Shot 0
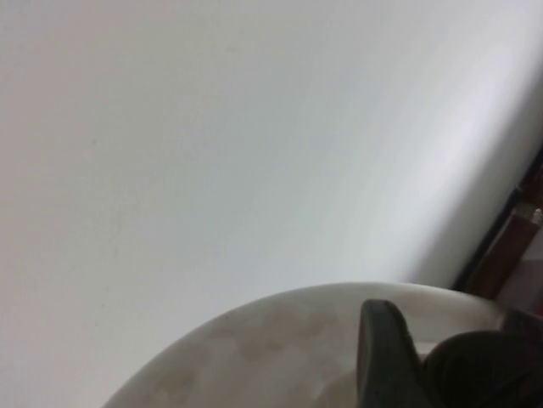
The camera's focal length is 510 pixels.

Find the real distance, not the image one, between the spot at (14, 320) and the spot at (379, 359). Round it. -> Around 0.43 m
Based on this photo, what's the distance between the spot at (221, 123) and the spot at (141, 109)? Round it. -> Around 0.09 m
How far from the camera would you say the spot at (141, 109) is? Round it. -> Around 0.41 m
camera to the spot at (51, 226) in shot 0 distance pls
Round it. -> Around 0.41 m
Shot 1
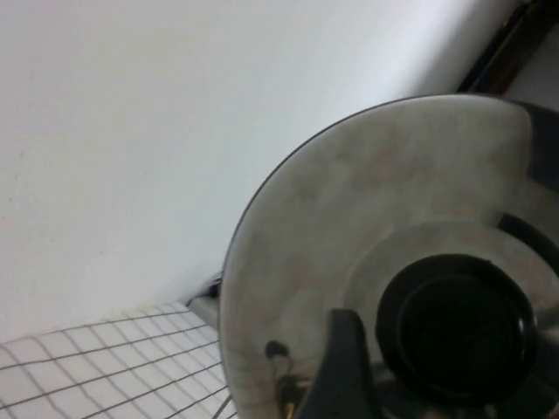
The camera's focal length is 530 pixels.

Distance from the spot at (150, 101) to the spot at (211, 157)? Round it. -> Around 0.17 m
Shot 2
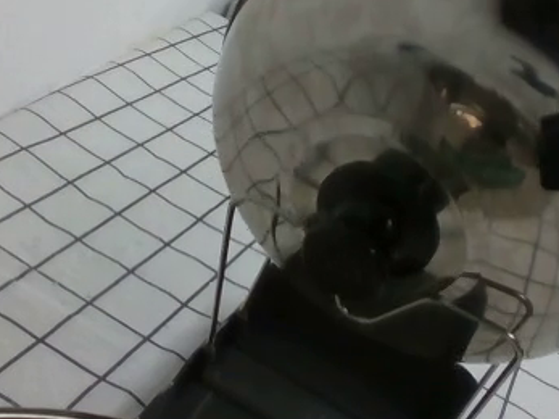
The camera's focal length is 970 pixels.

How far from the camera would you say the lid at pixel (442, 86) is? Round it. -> Around 0.35 m
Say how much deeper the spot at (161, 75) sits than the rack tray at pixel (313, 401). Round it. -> Around 0.34 m
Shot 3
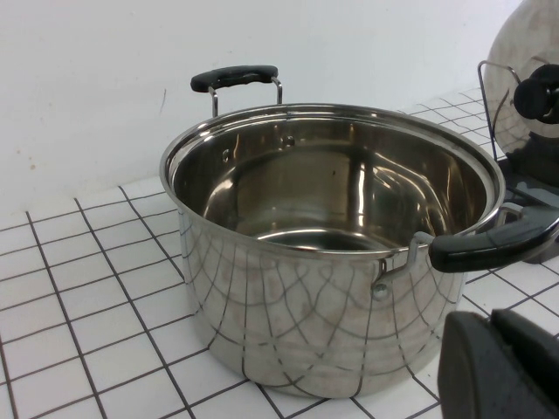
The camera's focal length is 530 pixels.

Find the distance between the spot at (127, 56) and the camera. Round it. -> Around 0.54 m
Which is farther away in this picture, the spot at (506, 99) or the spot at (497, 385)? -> The spot at (506, 99)
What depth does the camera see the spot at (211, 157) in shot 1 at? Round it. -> Around 0.63 m
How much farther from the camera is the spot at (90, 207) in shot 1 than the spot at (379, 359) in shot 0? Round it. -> 0.43 m
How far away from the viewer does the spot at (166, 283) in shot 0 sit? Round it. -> Around 0.55 m
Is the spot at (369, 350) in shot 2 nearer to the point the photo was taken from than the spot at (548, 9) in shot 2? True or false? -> False
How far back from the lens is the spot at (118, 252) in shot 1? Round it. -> Around 0.61 m
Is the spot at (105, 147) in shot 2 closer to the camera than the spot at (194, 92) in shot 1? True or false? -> False
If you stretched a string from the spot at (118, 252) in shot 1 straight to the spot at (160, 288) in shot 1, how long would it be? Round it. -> Around 0.18 m
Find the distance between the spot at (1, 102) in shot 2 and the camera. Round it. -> Around 0.69 m
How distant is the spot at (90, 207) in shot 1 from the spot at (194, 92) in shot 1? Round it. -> Around 0.15 m
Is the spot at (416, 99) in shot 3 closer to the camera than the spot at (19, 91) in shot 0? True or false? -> False
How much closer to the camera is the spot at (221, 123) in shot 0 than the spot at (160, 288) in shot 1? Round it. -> 0.30 m
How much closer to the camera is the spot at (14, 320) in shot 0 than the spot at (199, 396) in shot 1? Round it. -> 0.29 m
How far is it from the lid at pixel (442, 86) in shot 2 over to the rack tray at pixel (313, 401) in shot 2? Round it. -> Around 0.27 m
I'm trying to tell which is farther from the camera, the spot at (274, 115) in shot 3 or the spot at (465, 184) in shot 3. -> The spot at (274, 115) in shot 3
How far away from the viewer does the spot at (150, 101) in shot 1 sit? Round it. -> Around 0.47 m
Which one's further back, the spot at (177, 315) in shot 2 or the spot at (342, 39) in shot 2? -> The spot at (177, 315) in shot 2
